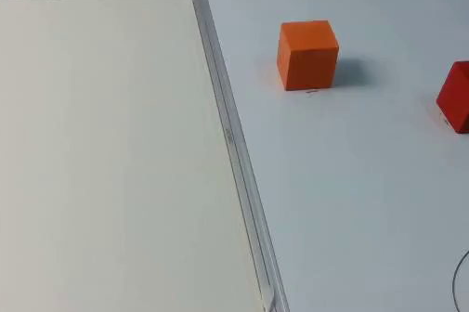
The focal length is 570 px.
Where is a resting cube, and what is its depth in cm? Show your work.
Position in the image: (307, 46)
Edges: (306, 21), (310, 89)
Span in the image = √((310 - 306)² + (89 - 21)²) = 68 px
True span ≈ 6.8 cm
Distance from the camera = focal length × true span / span in the image = 570 × 6.8 / 68 = 57.0 cm
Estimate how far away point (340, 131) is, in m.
0.56
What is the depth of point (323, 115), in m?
0.58
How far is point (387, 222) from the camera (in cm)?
48.8
